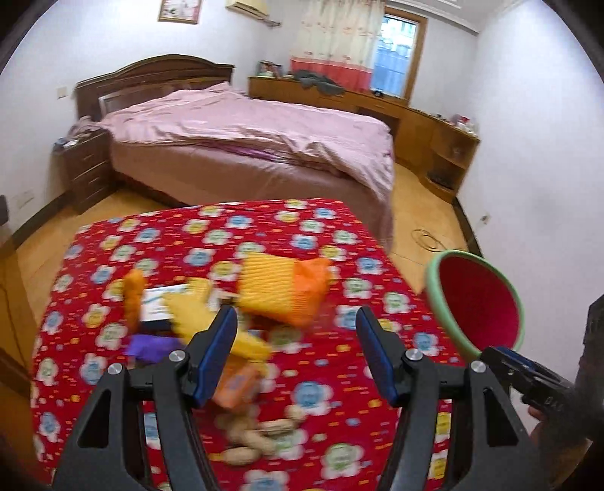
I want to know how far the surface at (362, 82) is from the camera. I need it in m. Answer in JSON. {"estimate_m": 2.557}
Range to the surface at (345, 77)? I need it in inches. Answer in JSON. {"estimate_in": 101.6}
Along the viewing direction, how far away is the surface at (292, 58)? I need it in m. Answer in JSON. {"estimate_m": 2.643}
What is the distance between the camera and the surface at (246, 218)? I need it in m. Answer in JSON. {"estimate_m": 0.394}
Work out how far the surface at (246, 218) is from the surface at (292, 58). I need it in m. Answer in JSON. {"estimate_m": 3.643}
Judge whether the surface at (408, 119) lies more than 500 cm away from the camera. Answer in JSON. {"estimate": false}
